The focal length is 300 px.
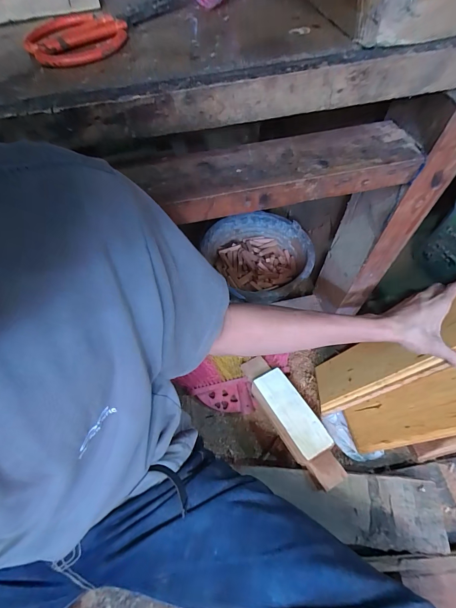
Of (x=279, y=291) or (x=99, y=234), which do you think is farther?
(x=279, y=291)

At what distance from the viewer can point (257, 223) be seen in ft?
2.420

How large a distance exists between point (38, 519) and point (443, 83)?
549 millimetres

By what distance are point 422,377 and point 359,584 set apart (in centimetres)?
29.8

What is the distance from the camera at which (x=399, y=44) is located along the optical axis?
27.1 centimetres

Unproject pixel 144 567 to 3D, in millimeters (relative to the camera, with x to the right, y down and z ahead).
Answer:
(-107, 336, 379)

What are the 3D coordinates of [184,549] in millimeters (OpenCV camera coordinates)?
(-55, 306, 372)

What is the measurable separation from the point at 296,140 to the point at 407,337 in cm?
30.0

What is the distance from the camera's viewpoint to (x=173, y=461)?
0.405 m

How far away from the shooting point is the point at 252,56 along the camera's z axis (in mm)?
275

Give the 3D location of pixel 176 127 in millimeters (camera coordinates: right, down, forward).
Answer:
(-48, -162, 277)

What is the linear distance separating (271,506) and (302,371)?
306 mm

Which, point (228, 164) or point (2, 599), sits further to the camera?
point (2, 599)

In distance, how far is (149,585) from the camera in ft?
1.248

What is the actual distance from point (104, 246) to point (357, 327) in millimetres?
368

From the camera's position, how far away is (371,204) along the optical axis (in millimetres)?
434

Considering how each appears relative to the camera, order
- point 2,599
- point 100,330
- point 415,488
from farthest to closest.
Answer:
point 415,488, point 2,599, point 100,330

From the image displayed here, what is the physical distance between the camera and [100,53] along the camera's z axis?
0.298 meters

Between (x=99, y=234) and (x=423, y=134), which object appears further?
(x=423, y=134)

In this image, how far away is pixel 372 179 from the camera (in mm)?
335

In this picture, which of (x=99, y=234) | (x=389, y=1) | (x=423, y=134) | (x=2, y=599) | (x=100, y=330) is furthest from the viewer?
(x=2, y=599)

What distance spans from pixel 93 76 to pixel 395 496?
0.700m

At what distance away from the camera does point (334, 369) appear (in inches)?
23.84
